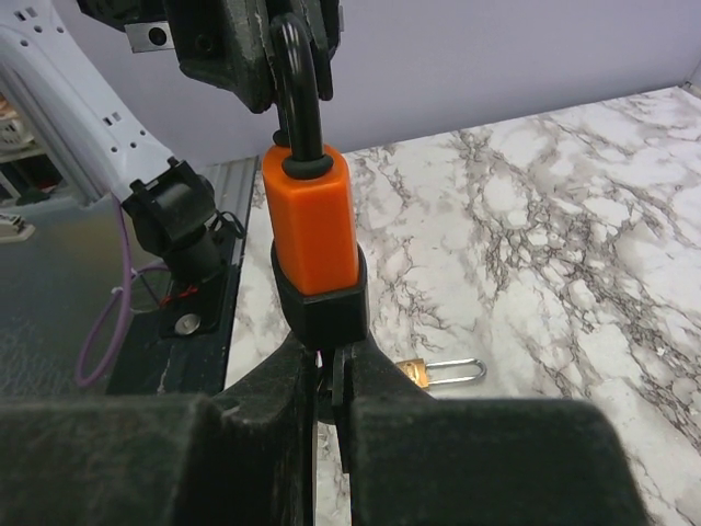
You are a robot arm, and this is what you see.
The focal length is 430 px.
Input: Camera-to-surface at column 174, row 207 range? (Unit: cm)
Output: 44.6 centimetres
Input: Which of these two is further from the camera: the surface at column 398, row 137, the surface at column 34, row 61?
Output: the surface at column 398, row 137
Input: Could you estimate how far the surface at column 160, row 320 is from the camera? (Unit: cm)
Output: 50.0 centimetres
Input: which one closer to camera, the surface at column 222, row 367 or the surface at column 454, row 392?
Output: the surface at column 454, row 392
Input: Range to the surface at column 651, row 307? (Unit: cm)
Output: 40.2 centimetres
